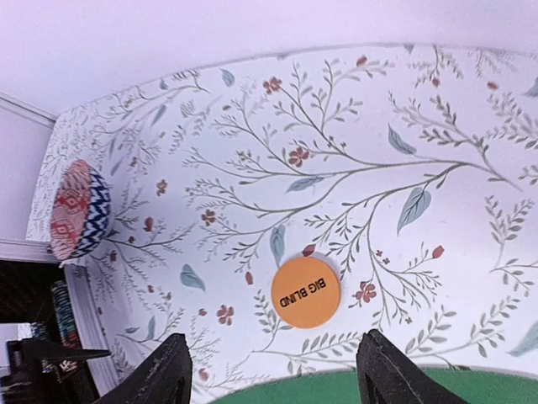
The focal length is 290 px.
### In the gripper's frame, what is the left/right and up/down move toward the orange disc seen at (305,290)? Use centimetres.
2.2 centimetres to the right; 4.4 centimetres down

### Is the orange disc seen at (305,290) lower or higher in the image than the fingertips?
higher

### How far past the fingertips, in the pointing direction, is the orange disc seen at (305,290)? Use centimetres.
7.7 centimetres

